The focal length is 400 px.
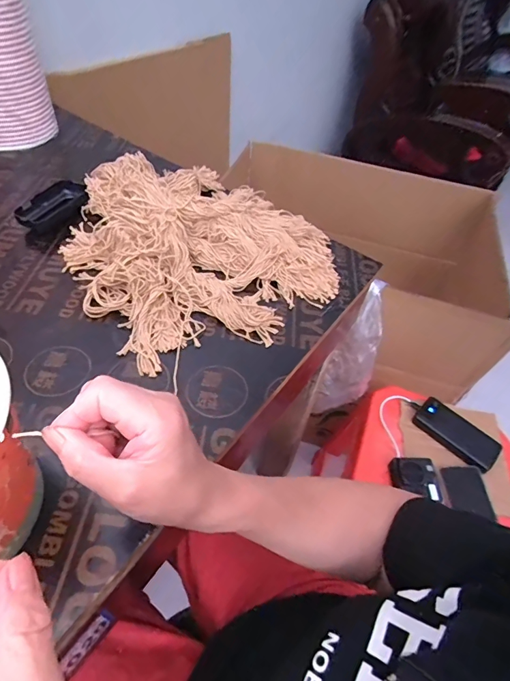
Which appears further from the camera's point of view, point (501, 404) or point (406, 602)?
point (501, 404)

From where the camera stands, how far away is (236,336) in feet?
1.51

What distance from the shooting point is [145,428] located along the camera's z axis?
231 mm

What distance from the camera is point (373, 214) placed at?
3.761 ft

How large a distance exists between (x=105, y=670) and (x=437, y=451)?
2.057 feet

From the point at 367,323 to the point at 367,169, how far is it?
0.47 meters

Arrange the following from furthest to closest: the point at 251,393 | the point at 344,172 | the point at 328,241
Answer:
the point at 344,172 → the point at 328,241 → the point at 251,393

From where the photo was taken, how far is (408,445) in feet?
2.51

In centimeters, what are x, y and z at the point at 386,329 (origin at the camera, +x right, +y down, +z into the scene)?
(27.7, -2.2, 83.5)

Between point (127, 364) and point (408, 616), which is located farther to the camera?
point (127, 364)

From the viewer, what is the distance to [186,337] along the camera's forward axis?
0.45 metres

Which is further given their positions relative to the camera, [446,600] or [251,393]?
[251,393]

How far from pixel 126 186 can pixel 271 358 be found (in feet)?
1.05

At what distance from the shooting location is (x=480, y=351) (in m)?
0.79

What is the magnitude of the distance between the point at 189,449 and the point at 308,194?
3.472 ft

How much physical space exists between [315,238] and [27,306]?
15.01 inches

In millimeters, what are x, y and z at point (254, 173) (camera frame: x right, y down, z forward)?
(-1, -484, 1154)

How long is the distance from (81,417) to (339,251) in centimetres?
44.9

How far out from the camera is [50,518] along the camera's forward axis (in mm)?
318

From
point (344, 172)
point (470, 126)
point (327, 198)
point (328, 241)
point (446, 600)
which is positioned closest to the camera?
point (446, 600)

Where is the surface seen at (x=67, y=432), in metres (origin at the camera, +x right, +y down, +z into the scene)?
(-0.109, 0.053, 0.230)

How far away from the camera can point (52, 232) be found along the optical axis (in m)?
0.54

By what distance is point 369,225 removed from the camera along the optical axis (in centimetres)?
118.0
